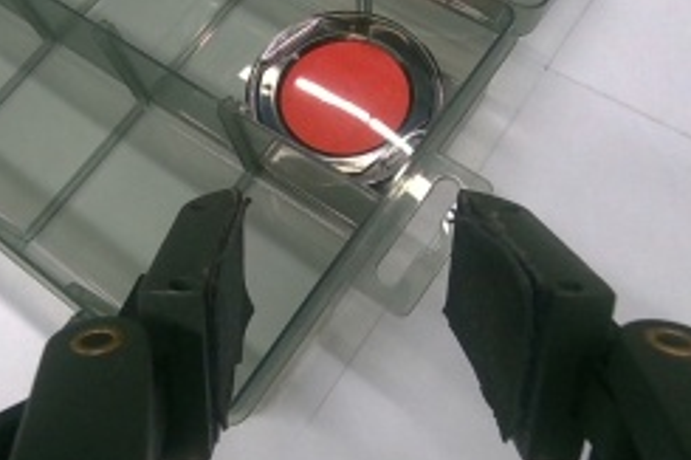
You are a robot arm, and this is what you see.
Q1. Check whether the round red disc measures more than 1 inch from side to side.
A1. yes

Q2. Guess how far the round red disc is from the lens.
A2. 7.5 inches

